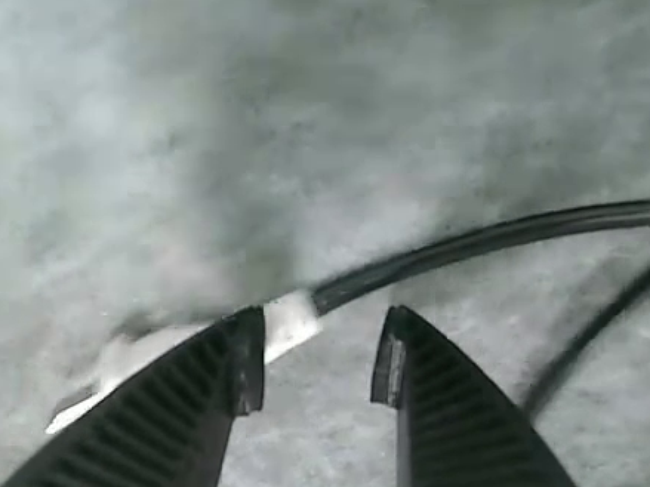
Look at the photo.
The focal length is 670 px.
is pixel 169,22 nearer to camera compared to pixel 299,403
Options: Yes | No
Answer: Yes
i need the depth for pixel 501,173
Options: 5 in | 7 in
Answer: 5 in
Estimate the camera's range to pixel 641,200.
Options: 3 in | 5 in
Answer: 5 in
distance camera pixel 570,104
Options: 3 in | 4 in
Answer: 4 in
